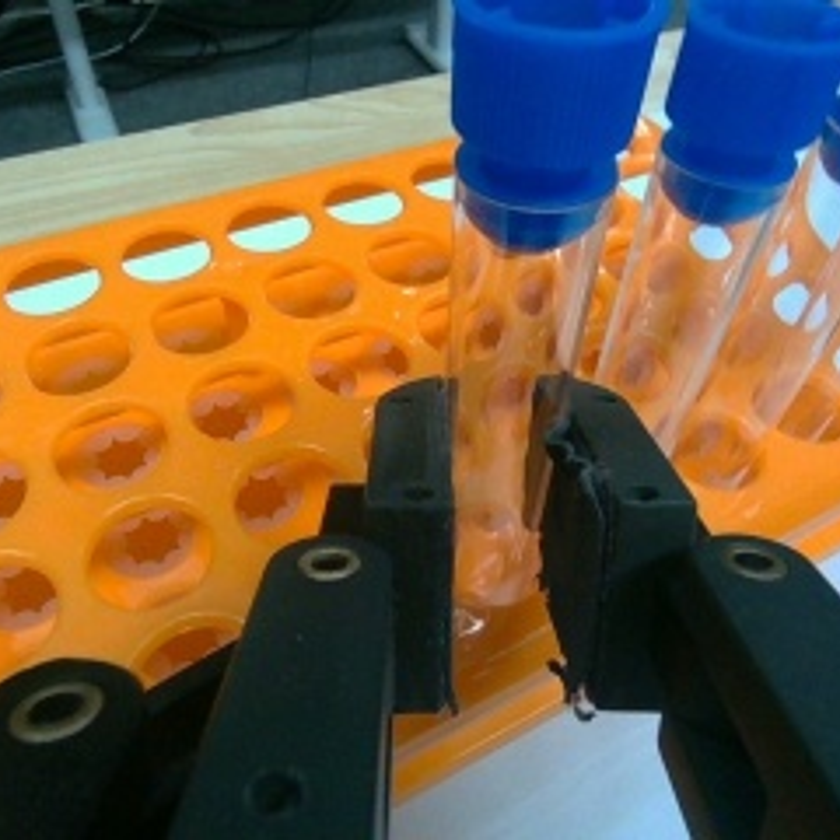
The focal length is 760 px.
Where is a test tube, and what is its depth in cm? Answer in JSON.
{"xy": [551, 54], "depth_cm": 4.9}
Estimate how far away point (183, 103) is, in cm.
154.2
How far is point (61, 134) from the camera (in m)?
1.446
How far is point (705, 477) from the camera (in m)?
0.125
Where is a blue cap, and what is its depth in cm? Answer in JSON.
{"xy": [764, 47], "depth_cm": 6.7}
